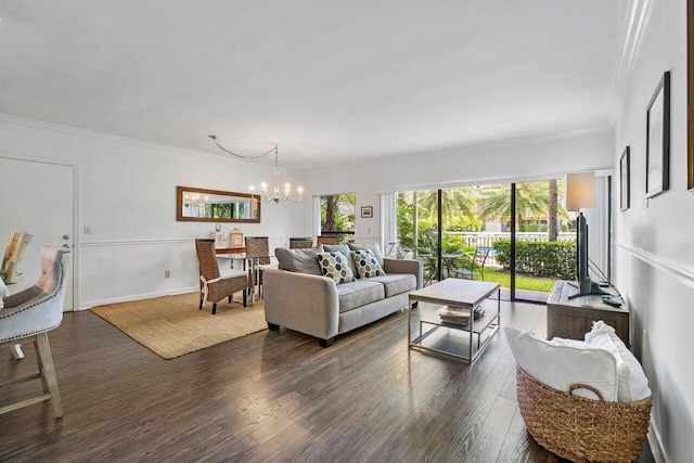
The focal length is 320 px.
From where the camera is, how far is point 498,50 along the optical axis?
2350 mm

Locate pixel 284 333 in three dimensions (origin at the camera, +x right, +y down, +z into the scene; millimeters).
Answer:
(-656, 1072, 3352)

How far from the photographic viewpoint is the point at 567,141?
14.4 feet

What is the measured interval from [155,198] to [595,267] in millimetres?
6344

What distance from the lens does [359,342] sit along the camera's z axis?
10.2 feet

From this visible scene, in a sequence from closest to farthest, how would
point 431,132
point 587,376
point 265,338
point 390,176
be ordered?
point 587,376 < point 265,338 < point 431,132 < point 390,176

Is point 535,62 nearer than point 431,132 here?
Yes

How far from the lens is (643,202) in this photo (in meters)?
2.04

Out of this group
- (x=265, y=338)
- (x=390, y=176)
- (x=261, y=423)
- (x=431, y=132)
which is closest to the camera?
(x=261, y=423)

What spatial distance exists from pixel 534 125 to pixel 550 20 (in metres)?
2.34

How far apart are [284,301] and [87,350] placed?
1.79m

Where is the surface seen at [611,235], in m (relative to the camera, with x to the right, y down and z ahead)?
(3.33, 0.05, 4.02)

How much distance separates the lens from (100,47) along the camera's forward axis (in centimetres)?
231

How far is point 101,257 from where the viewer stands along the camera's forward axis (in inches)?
178

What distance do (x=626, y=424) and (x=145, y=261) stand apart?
5629mm

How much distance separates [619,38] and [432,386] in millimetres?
2743

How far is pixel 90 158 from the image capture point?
4406 mm

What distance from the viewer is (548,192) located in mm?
4934

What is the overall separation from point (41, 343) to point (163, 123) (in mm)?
2966

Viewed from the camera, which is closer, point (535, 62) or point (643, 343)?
point (643, 343)

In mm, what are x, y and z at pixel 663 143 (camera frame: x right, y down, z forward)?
(1447, -402, 1459)

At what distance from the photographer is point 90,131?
4348 mm
